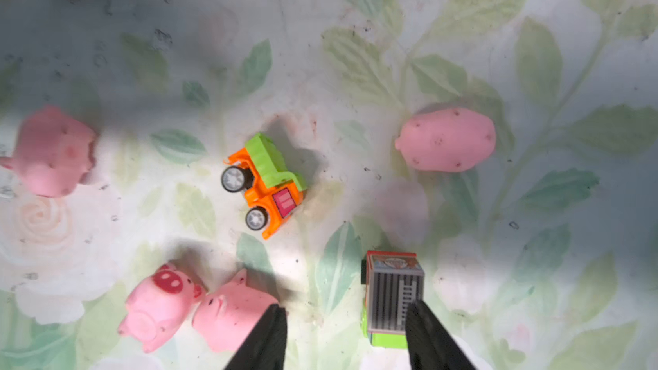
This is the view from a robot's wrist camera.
the orange-and-green truck at (256, 174) sideways correction: Left by 4 cm
forward gap from the fingertips along the gripper's axis to the orange-and-green truck at (256, 174): 6 cm
up-down alignment to the orange-and-green truck at (256, 174), tool frame: Up by 2 cm
